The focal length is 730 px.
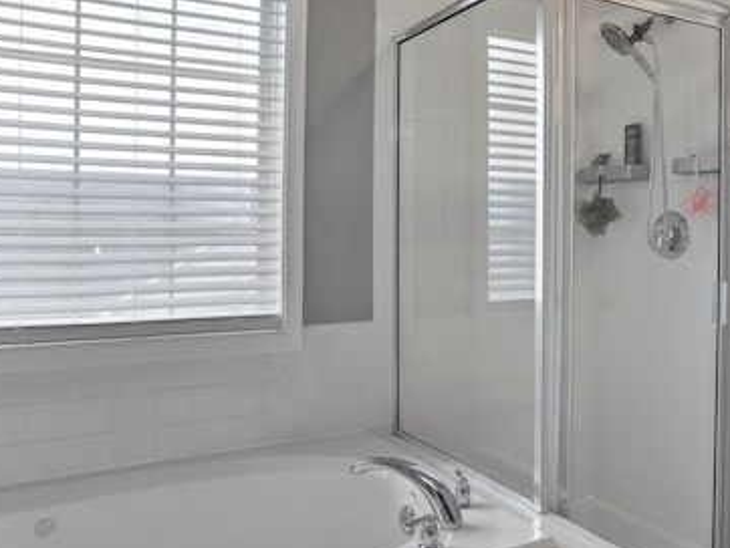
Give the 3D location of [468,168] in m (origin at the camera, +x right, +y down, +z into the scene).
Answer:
(0.32, -0.32, 2.19)

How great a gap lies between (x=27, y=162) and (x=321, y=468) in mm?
1218

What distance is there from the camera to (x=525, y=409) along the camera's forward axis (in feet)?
6.52

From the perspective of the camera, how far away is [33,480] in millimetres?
2249

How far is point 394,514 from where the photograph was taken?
7.13ft

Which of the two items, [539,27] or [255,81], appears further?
[255,81]

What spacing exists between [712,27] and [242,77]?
4.79 feet

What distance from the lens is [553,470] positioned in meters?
1.91

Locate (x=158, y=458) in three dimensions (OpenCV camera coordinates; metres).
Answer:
(-0.61, 0.55, 2.38)

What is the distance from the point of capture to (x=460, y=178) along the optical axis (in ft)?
7.31

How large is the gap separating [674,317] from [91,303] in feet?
5.55

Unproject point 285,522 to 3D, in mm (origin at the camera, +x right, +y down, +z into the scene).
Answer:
(-222, 733, 2287)

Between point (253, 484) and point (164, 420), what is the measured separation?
1.12 feet

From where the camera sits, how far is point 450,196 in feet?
7.50

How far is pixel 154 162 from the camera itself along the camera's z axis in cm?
230

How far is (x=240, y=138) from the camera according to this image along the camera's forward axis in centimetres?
239

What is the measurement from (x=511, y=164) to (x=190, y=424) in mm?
1277

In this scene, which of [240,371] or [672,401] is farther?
[240,371]

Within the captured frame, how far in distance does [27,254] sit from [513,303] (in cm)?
135

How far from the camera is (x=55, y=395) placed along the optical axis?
2.25 meters
